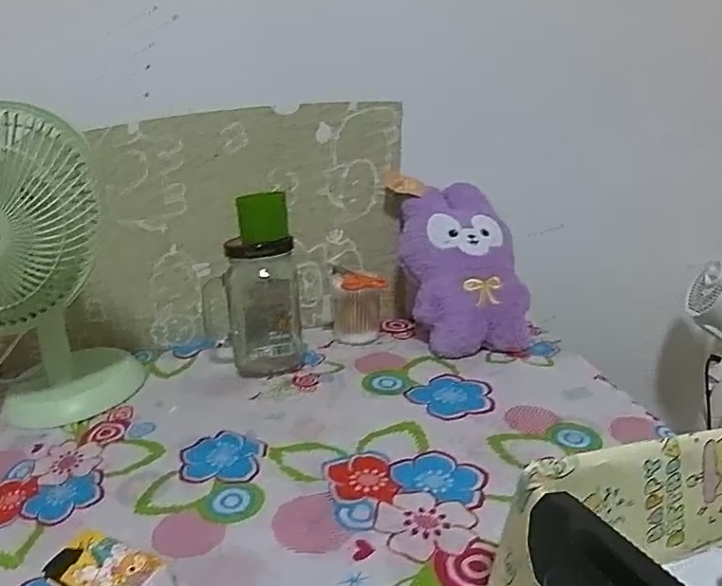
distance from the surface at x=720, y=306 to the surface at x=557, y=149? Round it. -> approx. 12 inches
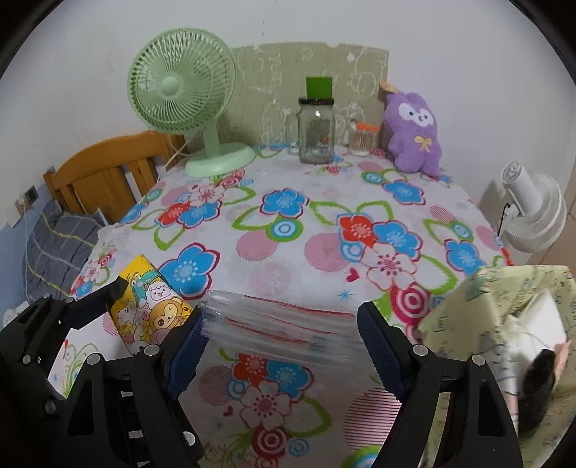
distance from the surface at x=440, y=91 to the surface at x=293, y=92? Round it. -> approx. 16 inches
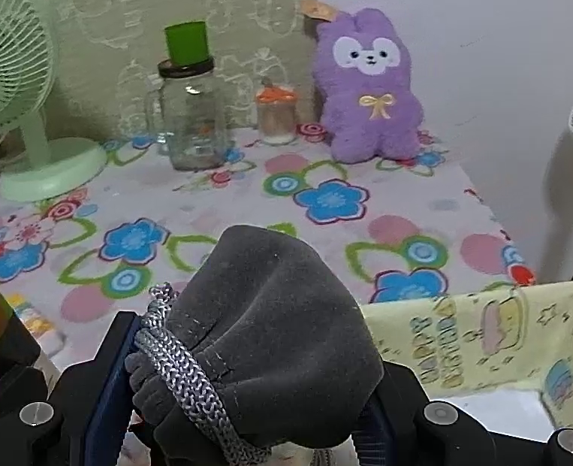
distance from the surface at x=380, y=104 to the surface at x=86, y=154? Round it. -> approx. 16 inches
